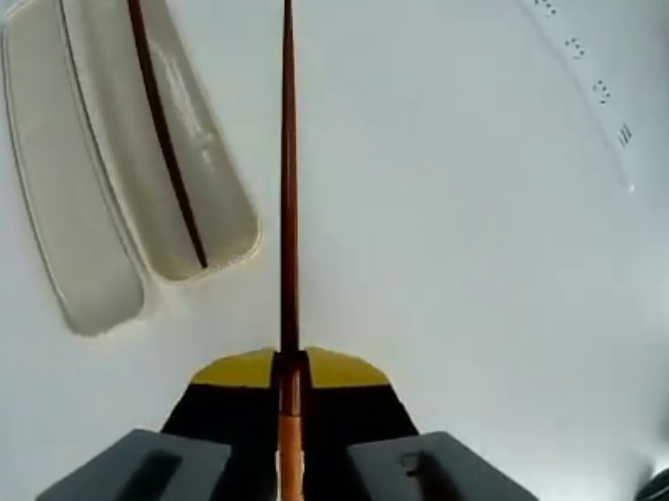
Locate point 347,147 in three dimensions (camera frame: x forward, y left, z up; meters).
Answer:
(0.173, -0.007, 0.052)

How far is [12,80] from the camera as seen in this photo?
0.134 meters

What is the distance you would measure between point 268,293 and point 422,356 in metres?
0.089

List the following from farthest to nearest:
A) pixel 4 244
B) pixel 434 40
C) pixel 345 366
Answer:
1. pixel 434 40
2. pixel 4 244
3. pixel 345 366

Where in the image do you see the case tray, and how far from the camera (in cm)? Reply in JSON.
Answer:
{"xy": [206, 196], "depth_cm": 15.7}

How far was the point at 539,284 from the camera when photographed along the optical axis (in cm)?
19.7

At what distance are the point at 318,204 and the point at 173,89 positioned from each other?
0.313ft

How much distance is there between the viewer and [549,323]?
7.84 inches

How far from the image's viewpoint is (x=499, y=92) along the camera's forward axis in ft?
0.631

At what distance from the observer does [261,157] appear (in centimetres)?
16.6

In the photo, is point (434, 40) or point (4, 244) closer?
point (4, 244)

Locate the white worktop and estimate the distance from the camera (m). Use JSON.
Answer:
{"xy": [432, 137], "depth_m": 0.182}

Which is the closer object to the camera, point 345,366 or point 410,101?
point 345,366

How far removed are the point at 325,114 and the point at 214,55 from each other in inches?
2.72

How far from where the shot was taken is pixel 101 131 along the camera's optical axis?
0.149 m

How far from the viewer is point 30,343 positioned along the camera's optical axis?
14.1 cm

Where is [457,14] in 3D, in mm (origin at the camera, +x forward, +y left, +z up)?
(189, -90, 152)

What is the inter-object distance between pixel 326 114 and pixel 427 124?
57 mm

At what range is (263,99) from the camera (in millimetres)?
166
